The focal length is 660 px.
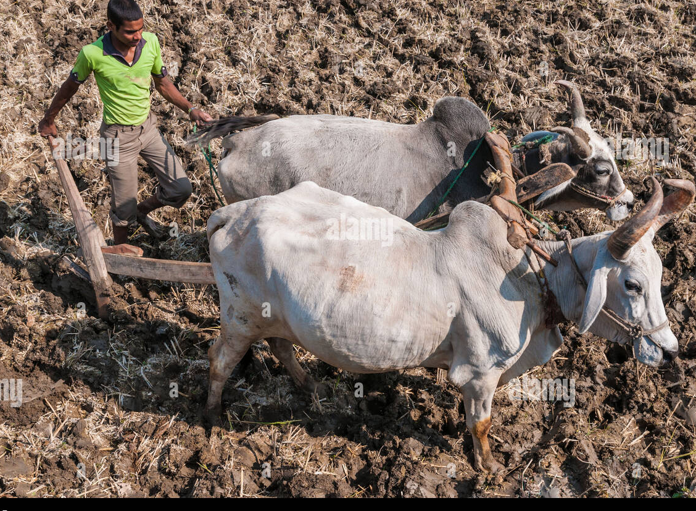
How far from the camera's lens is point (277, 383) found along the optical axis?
4.96 m

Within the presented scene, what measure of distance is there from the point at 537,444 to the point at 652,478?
767 mm

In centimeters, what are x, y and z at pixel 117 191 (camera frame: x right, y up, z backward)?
(-180, 50, -524)

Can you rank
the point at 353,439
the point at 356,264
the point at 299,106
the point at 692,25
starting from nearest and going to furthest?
the point at 356,264 → the point at 353,439 → the point at 299,106 → the point at 692,25

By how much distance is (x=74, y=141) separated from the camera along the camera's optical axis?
6.52m

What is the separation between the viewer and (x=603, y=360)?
202 inches

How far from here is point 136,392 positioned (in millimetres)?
4815

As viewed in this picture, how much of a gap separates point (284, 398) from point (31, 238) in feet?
8.89

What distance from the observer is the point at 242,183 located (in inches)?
199

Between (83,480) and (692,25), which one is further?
(692,25)

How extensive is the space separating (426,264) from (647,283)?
4.17ft

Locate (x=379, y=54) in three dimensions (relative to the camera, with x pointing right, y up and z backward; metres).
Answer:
(0.37, 2.31, -7.66)

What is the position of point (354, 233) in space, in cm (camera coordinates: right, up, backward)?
(4, 13, -399)

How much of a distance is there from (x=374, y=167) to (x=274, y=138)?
0.79 metres

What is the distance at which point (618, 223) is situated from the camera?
6.19 metres

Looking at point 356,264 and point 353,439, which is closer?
point 356,264

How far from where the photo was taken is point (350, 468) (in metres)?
4.42

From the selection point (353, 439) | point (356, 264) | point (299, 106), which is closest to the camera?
point (356, 264)

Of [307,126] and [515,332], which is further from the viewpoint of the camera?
[307,126]

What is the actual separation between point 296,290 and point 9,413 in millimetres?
2266

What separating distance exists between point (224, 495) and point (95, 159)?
368 centimetres

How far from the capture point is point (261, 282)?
158 inches

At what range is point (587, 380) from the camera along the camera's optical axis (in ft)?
16.4
